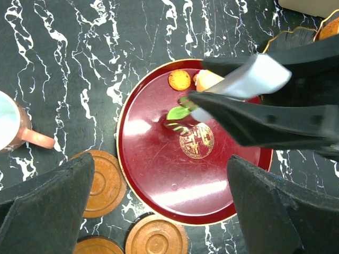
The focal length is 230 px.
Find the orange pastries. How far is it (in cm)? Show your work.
Position in the image: (179, 80)
Edge pixels: (180, 69), (180, 90)
Size in pixels = 90 - 69 = 21 px
Physical size ~ 4.1 cm
Depth = focal length * physical size / size in pixels = 230 * 4.1 / 21 = 44.9 cm
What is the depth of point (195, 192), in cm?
42.4
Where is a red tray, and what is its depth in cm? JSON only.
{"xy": [213, 185], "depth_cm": 43.4}
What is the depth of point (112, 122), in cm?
40.3
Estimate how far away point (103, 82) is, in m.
0.407
